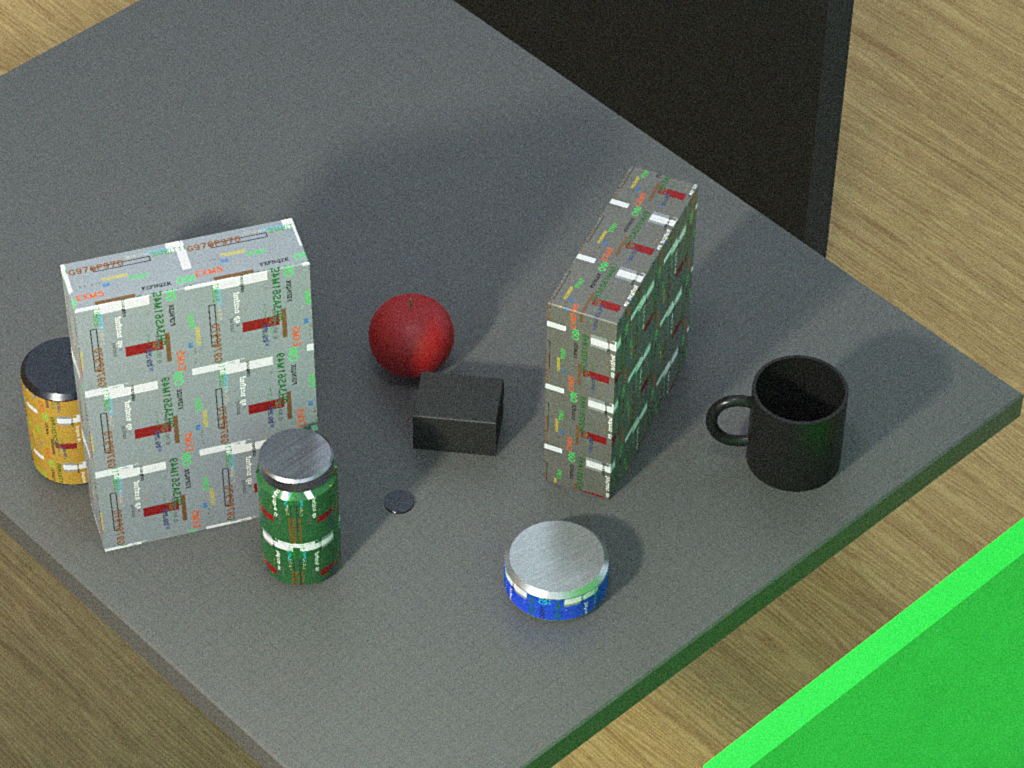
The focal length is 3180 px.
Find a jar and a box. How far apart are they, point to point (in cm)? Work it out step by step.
Jar: pixel (298, 506), depth ≈ 252.6 cm
Box: pixel (618, 331), depth ≈ 253.2 cm
Offset in the image plane ≈ 29.0 cm
Depth offset = 253.2 − 252.6 = 0.6 cm
Total distance = √(offset in the image plane² + depth offset²) = √(29.0² + 0.6²) = 29.0 cm
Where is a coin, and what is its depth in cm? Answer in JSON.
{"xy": [398, 502], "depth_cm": 266.4}
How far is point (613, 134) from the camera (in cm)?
299.4
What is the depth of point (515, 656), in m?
2.552
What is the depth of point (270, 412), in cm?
256.9
